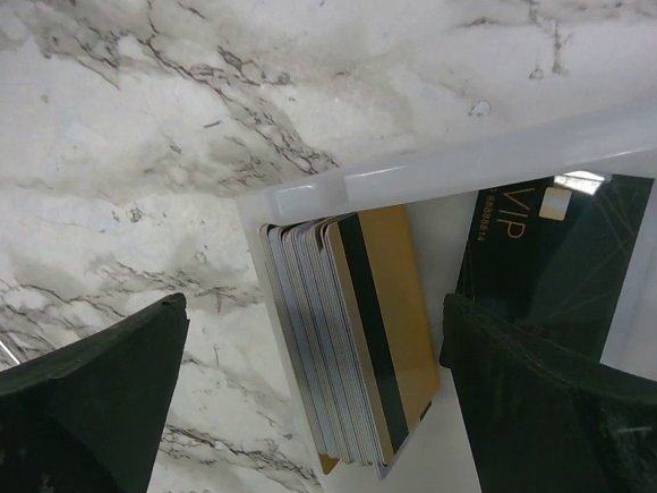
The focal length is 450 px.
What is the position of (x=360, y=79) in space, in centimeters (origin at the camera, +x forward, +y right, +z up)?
(17.4, 1.3, 6.5)

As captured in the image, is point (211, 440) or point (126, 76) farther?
point (211, 440)

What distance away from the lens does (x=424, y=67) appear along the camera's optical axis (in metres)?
0.165

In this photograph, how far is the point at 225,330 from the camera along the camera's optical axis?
225mm

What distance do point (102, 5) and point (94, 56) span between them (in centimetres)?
2.3

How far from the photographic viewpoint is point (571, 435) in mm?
69

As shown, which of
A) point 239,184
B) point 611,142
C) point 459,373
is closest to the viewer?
point 459,373

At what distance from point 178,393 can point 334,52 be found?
19.4cm

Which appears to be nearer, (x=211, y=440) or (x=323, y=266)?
(x=323, y=266)

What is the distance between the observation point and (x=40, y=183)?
0.240m

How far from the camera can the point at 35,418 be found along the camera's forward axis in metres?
0.074

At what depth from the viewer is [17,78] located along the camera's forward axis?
226 millimetres

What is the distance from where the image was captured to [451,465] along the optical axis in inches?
8.07

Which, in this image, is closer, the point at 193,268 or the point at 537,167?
the point at 537,167

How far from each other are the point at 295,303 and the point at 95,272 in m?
0.152

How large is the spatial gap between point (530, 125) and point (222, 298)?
0.156 m

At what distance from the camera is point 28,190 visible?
24.3cm

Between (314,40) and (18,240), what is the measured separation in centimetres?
20.7

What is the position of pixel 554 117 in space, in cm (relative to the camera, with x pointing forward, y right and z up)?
(15.6, 8.0, 4.6)

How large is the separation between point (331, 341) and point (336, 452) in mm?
42

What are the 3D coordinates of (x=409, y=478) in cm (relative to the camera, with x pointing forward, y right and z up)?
(21.4, 3.9, -11.3)

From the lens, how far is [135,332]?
111 millimetres

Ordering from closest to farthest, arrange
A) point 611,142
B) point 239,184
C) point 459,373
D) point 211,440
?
point 459,373, point 611,142, point 239,184, point 211,440
